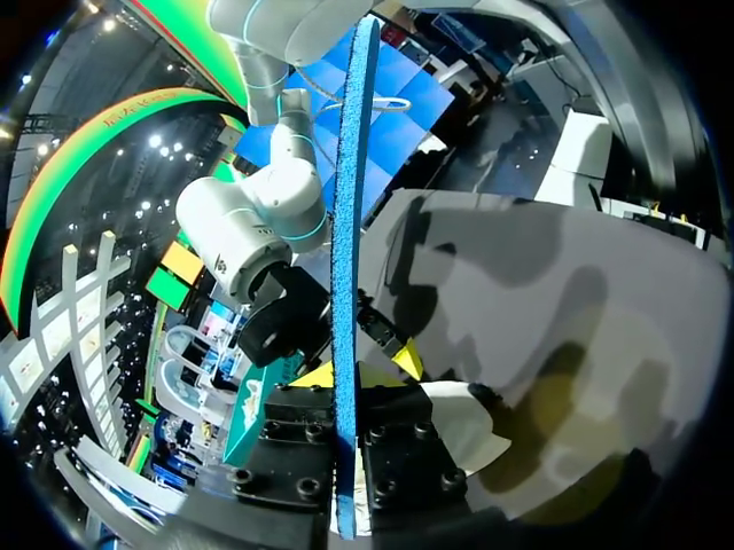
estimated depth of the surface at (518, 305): 0.25 metres.
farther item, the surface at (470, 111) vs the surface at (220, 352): The surface at (220, 352).
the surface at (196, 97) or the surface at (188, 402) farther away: The surface at (188, 402).
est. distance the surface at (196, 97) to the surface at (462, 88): 5.26 metres.
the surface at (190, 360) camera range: 4.83 metres.
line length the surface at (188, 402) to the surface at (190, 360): 1.25 metres.
